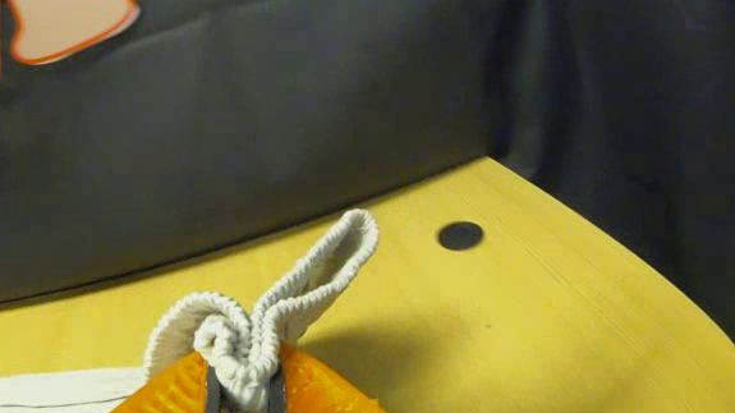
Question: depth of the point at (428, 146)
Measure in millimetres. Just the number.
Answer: 554

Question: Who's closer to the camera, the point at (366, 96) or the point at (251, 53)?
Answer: point at (251, 53)

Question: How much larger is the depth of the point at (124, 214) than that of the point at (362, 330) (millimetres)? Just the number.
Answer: 60

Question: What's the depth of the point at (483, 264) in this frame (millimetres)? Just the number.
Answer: 430

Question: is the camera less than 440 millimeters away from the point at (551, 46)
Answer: no

